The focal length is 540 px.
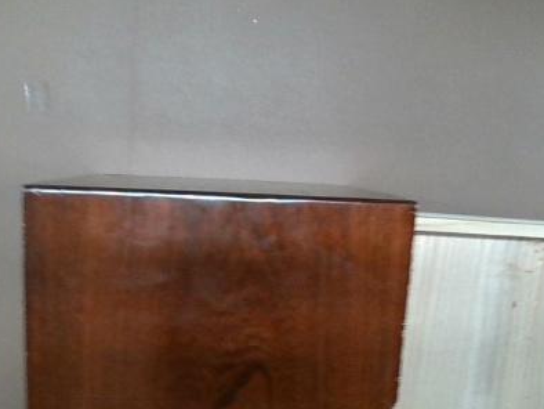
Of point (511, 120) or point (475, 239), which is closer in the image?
point (475, 239)

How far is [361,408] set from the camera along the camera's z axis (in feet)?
1.203

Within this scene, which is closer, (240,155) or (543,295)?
(543,295)

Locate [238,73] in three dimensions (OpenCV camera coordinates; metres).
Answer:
(-0.035, -0.129, 0.542)

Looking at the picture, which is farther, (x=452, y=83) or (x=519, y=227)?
(x=452, y=83)

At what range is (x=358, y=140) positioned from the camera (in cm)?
56.1

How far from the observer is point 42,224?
0.333 metres

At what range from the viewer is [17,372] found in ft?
1.791

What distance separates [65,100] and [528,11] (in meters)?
0.471

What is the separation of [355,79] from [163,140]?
0.203 meters

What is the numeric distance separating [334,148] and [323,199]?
21.7 centimetres

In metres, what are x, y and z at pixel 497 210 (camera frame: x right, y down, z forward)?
(0.237, 0.007, 0.584)

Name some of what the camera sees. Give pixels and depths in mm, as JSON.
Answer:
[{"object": "drawer tray", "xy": [497, 372], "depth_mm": 478}]

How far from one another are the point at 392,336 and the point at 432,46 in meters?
0.325

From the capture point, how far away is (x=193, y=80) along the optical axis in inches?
21.20

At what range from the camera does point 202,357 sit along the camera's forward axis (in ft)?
1.154

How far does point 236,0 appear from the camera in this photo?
53.6 cm

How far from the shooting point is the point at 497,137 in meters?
0.576
